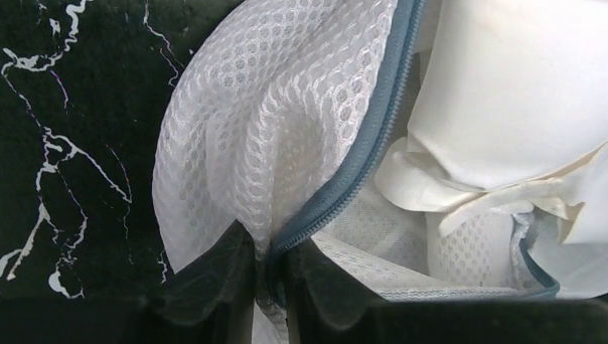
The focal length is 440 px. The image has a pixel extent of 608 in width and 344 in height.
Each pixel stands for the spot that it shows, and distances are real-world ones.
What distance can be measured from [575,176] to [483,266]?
4.9cm

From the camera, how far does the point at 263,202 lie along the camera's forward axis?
0.11 metres

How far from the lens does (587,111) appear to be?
0.462 feet

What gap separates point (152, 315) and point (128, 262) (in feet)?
0.53

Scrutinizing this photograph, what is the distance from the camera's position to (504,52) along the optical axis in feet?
0.41

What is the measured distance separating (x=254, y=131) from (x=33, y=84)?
9.0 centimetres

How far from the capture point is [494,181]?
153 millimetres

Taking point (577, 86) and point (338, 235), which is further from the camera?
point (338, 235)

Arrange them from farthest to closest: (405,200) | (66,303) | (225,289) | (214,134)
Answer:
1. (405,200)
2. (214,134)
3. (225,289)
4. (66,303)

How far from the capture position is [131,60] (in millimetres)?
151

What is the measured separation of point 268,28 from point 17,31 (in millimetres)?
84

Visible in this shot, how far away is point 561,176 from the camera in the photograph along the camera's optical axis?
0.17 meters

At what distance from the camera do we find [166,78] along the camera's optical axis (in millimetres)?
157

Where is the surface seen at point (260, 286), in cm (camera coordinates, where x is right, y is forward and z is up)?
(-1.3, 12.3, -3.2)

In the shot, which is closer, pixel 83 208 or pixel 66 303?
pixel 66 303

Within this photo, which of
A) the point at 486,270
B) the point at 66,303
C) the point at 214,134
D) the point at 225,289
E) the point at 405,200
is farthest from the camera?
the point at 486,270

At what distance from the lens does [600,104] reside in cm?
14.1

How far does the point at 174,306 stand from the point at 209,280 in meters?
0.02

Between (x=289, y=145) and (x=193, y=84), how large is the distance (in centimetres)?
3.8

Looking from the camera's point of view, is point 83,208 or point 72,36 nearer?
point 72,36

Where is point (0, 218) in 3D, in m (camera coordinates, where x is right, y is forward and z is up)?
(-0.115, 0.156, -0.018)

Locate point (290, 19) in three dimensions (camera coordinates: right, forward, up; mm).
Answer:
(-4, 128, 45)

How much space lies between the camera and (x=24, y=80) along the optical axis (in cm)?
14.2
